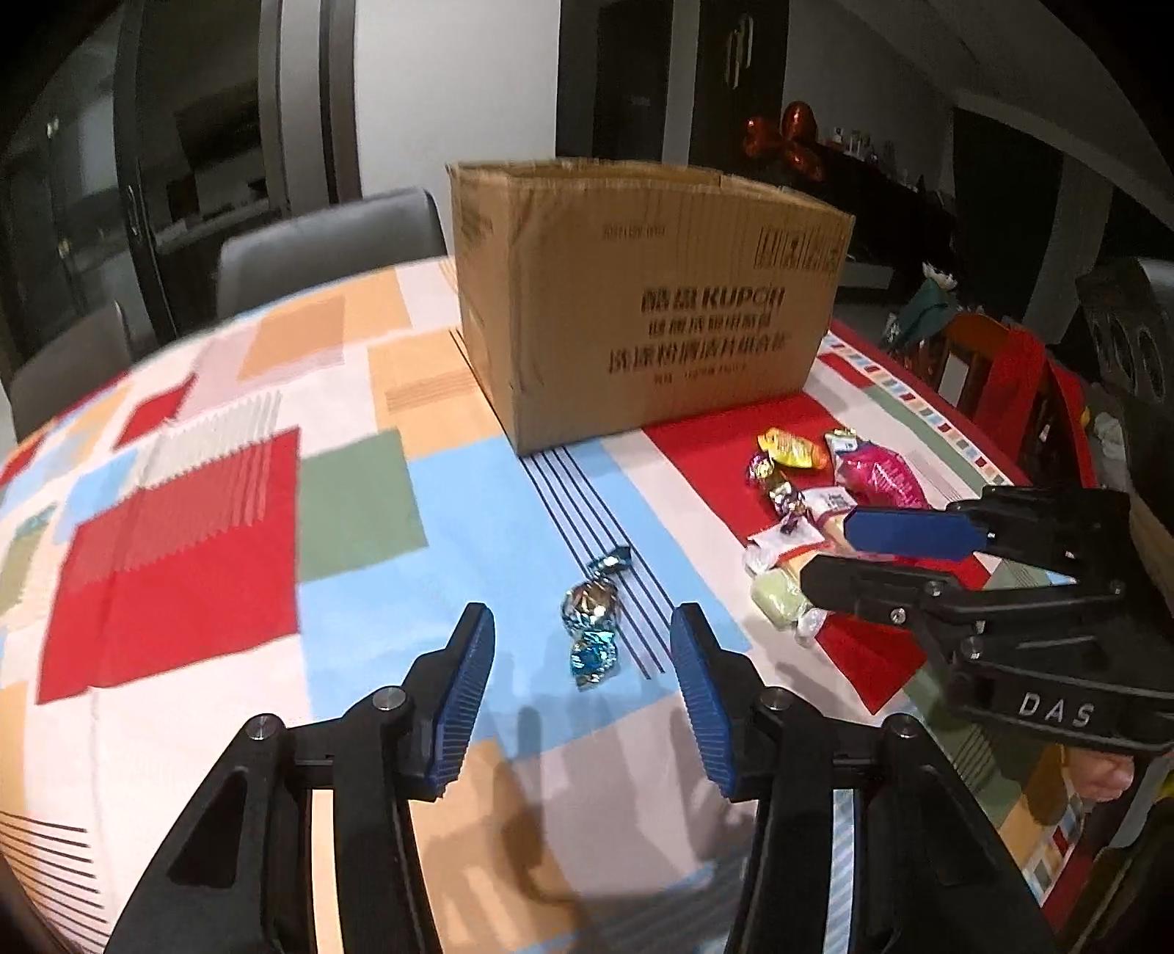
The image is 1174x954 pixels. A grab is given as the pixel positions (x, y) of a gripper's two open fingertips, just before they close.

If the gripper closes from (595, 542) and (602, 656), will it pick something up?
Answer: No

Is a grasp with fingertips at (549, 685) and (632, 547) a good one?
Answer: Yes

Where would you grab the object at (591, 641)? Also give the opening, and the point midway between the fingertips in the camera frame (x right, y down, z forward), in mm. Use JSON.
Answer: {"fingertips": [[539, 602], [643, 624]], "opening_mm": 45, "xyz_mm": [4, 48, 184]}

